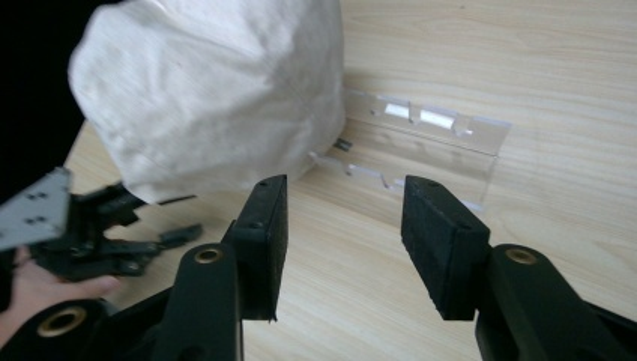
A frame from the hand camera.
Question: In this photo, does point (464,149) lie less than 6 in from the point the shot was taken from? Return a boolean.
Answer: False

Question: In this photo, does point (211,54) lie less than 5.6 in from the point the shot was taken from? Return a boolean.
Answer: False

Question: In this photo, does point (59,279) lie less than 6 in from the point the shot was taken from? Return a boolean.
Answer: False

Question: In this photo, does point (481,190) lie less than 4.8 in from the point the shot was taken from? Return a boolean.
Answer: False

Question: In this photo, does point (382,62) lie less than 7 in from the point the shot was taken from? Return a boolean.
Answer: False

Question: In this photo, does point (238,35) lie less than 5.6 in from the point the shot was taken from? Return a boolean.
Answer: False

